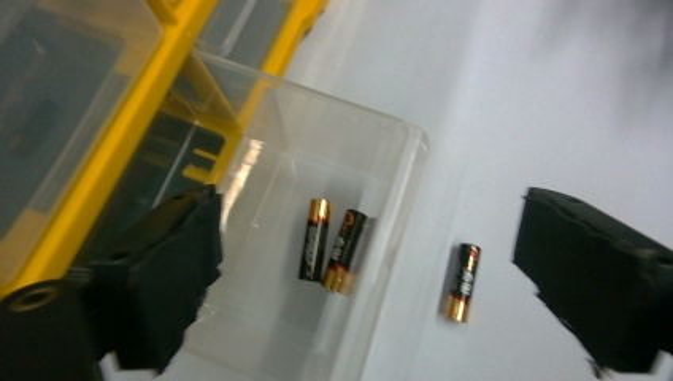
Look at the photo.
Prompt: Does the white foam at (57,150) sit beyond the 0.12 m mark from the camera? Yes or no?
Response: No white foam in view.

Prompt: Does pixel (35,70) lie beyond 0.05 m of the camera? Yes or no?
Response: Yes.

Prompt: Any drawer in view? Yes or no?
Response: Yes.

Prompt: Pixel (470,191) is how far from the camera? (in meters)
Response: 0.25 m.

